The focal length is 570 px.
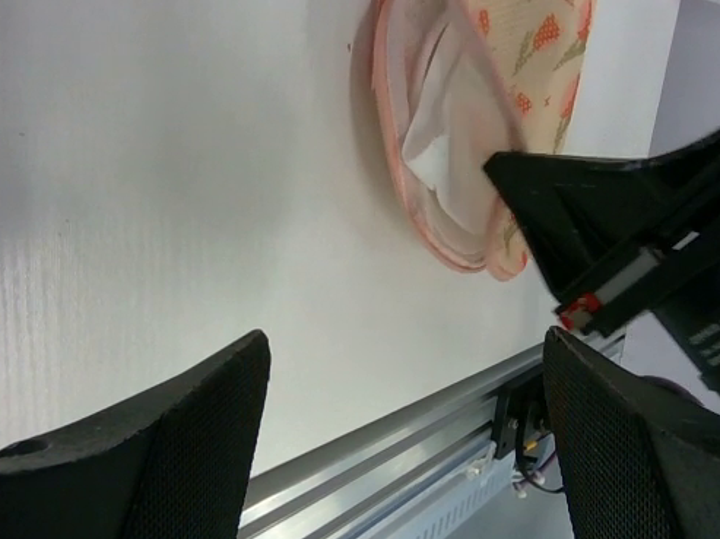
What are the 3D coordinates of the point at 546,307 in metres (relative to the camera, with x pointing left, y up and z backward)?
(-0.178, -0.036, -0.533)

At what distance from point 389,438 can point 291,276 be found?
154 mm

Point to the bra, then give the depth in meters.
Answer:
(433, 120), 0.273 meters

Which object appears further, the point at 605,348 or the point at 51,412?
the point at 605,348

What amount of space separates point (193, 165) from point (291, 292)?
3.09 inches

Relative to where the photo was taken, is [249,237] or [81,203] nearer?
[81,203]

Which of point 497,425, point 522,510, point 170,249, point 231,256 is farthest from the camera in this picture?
point 522,510

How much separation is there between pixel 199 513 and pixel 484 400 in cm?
39.5

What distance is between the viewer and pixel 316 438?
0.31 meters

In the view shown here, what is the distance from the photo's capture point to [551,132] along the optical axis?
33.8 centimetres

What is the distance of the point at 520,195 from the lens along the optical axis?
260 millimetres

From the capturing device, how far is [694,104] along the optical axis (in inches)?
27.61

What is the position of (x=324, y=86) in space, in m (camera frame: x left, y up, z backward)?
(0.015, 0.081, -0.255)

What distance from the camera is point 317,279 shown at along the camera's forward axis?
0.924 feet

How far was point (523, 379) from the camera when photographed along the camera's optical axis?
508mm

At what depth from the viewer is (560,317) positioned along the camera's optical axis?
22.8 cm

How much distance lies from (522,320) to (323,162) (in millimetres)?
294

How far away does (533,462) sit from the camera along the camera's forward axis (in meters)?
0.58
